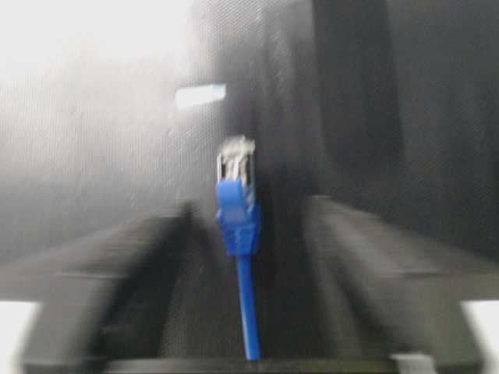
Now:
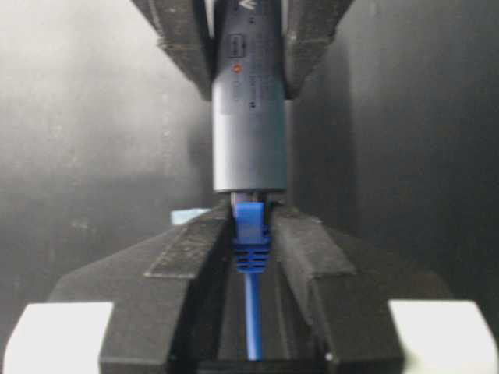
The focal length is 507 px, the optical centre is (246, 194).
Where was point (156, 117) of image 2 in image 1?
out of view
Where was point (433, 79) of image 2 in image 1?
out of view
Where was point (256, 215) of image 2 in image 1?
moved
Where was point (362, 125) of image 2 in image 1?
out of view
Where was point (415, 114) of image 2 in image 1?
out of view
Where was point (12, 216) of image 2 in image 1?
out of view
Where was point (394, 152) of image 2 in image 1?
out of view
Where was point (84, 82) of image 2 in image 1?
out of view
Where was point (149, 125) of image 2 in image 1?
out of view
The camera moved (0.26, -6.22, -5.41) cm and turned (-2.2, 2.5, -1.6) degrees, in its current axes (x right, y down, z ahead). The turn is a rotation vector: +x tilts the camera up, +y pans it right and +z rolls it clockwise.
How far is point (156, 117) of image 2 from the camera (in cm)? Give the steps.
Match in image 1: out of view, so can't triangulate
Estimated depth ~ 23.7 cm
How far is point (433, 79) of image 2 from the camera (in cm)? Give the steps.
Match in image 1: out of view, so can't triangulate
Estimated depth ~ 22.9 cm
